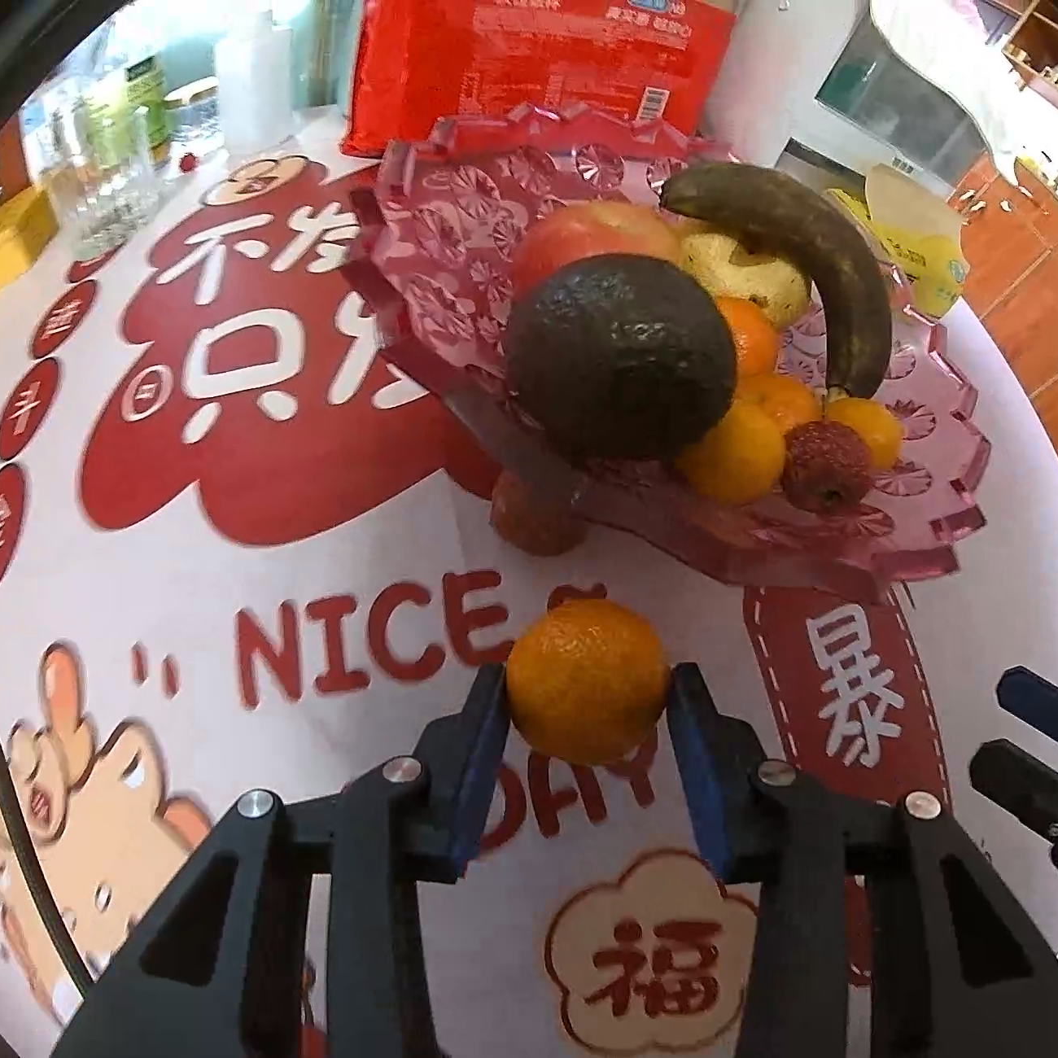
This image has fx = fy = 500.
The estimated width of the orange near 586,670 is 36 mm.
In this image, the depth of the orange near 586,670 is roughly 102 mm.
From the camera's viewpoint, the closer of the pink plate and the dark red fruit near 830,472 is the dark red fruit.
